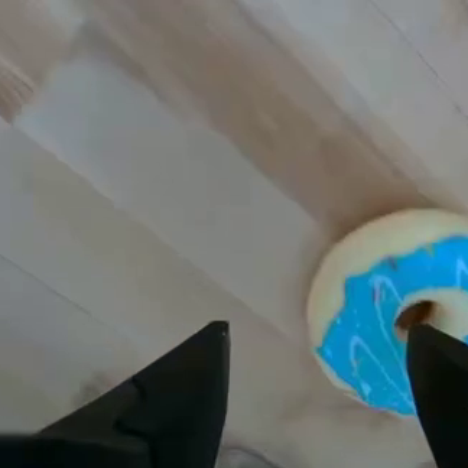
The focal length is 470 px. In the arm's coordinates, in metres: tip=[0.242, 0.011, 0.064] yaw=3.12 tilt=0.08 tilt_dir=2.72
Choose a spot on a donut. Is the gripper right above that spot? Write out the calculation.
Donut: pixel (422, 266)
Going straight down, the gripper lands at: (288, 232)
Gap right in the image ≈ 0.044 m
Gap up in the image ≈ -0.004 m
Image right, in the arm's axes = (cos(yaw), sin(yaw)) = (cos(3.12), sin(3.12)) = (-1.000, 0.022)
Image up, in the arm's axes = (-sin(yaw), cos(yaw)) = (-0.022, -1.000)
Move = gap right × image right + gap up × image up = 0.044 × (-1.000, 0.022) + (-0.004) × (-0.022, -1.000) = (-0.044, 0.005) m
Goal = tip + move = (0.242, 0.011) + (-0.044, 0.005) = (0.198, 0.016) m
Distance to move = √((-0.044)² + 0.005²) = 0.044 m
Lined up (within 0.02 m)? 0.044 ≥ 0.02, so no
